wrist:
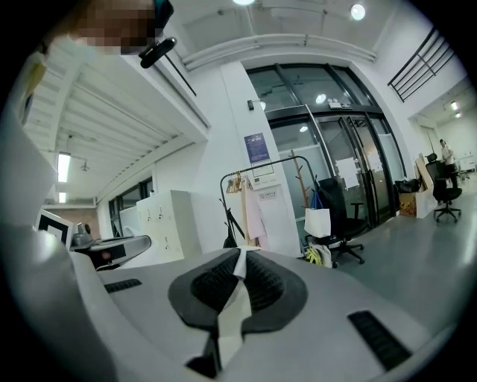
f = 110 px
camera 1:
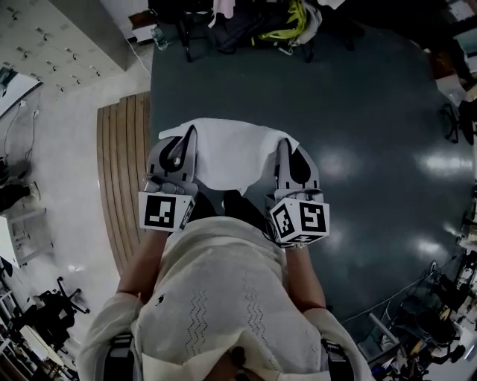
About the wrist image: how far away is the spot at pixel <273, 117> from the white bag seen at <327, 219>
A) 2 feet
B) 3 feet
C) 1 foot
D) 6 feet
D
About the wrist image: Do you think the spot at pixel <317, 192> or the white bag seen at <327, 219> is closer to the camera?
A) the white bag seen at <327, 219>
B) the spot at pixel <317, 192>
A
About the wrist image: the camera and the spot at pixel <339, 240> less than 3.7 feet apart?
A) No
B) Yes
A
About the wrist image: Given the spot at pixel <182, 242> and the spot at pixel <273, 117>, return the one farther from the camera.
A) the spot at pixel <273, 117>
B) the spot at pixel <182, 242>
A
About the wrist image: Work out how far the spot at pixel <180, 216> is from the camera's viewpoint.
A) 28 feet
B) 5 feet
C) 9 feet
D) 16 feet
B
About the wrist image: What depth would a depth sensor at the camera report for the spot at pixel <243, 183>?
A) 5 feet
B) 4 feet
B
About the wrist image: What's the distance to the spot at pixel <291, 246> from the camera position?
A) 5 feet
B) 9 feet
A
